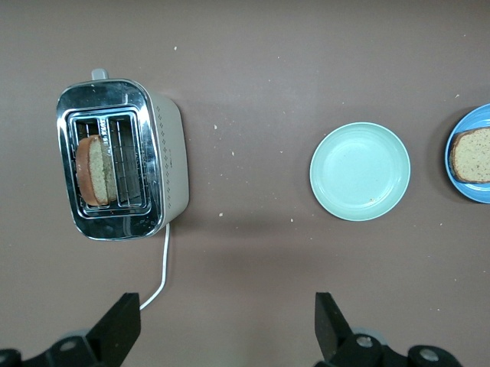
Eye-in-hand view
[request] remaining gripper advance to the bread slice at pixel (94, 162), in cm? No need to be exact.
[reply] 27 centimetres more.
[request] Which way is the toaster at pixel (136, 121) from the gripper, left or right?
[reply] I'd say left.
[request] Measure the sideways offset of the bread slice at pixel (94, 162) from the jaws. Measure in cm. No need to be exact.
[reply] It comes to 21 centimetres left.
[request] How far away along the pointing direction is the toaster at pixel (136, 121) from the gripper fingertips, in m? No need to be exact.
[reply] Close to 0.29 metres.
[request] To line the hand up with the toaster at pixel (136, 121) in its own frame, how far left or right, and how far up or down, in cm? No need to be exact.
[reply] You'd move 15 centimetres left and 13 centimetres up.
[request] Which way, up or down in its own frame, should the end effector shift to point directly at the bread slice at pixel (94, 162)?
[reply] Shift up.
